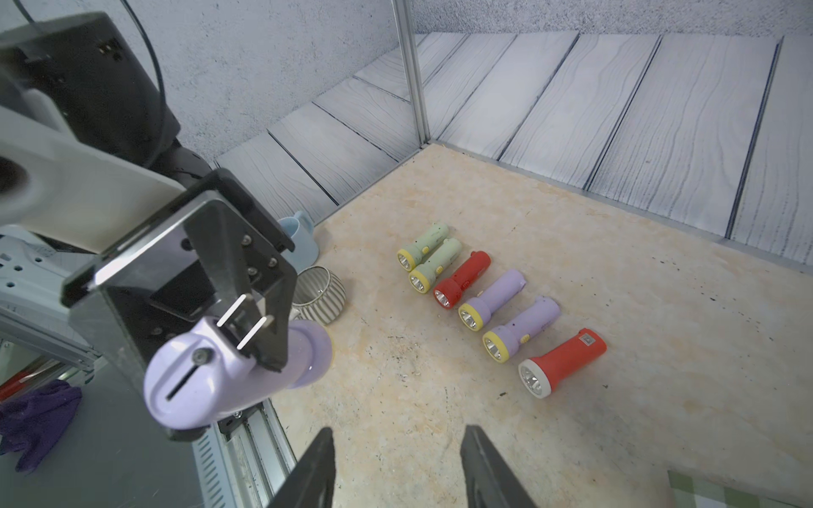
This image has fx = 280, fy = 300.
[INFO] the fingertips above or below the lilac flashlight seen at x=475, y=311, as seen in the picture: below
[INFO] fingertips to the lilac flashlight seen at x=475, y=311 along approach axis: 30 cm
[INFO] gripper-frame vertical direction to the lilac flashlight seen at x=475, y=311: down
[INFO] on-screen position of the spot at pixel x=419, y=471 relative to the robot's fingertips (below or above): below
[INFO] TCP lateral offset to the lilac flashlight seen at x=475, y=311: 11 cm right
